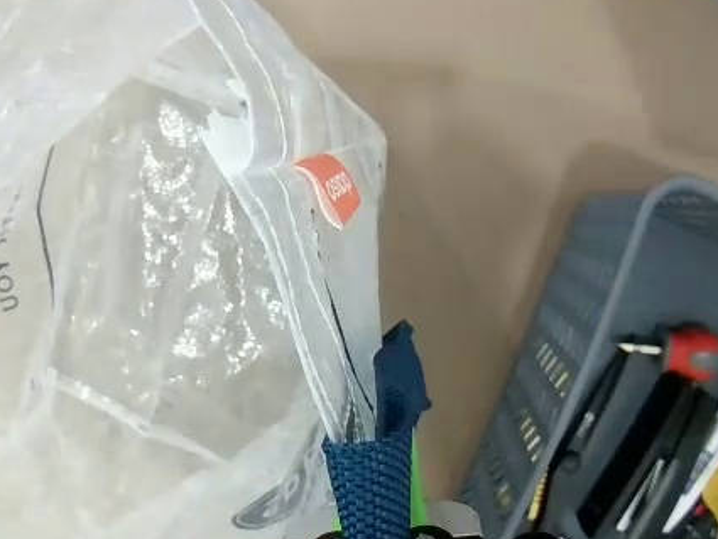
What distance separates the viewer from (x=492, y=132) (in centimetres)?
36.3

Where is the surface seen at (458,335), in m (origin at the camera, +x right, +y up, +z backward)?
(0.063, -0.041, -0.383)

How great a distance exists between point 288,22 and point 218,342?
0.651 ft

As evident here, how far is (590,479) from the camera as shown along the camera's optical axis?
1.242ft

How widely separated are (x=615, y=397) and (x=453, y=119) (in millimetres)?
205

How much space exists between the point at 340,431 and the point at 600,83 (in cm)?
32.8

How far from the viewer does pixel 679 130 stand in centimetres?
35.6

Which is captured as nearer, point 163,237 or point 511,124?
point 163,237

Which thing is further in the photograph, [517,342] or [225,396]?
[517,342]

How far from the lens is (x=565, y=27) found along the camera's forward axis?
35.1 cm

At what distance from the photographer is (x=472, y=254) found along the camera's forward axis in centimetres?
37.5

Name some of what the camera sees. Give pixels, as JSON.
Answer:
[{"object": "basket", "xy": [571, 386]}]

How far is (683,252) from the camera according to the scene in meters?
0.365

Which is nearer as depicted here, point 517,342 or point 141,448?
point 141,448

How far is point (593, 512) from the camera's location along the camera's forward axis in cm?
36.7

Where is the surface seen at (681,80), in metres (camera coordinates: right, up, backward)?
(0.211, 0.126, -0.351)

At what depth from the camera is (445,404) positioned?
0.390 m

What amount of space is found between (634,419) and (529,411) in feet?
0.402
